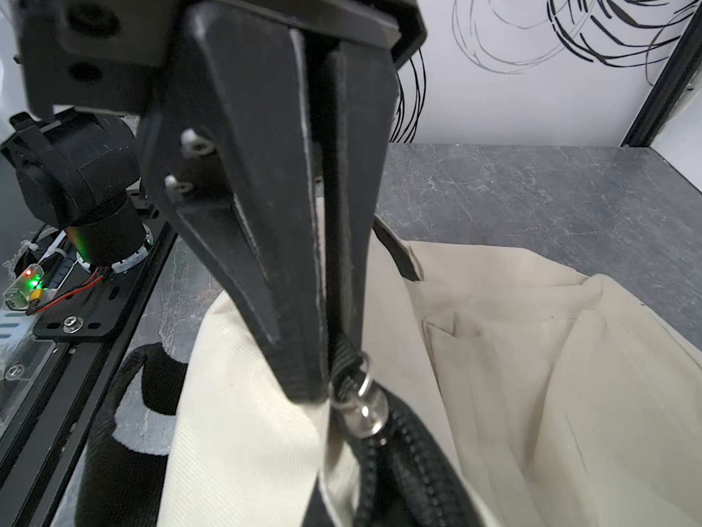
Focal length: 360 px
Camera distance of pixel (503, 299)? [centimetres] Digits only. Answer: 37.5
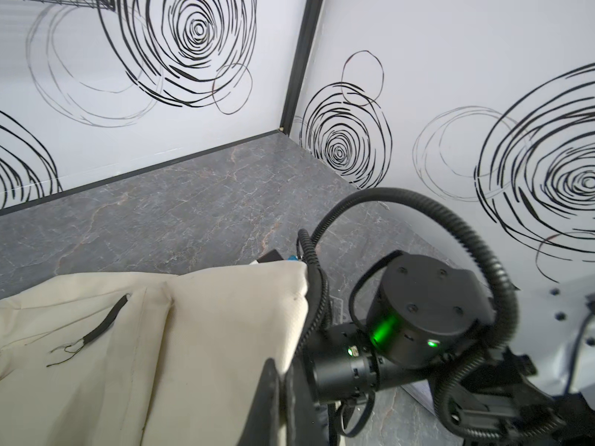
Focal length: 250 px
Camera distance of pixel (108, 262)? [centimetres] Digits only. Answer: 38.2
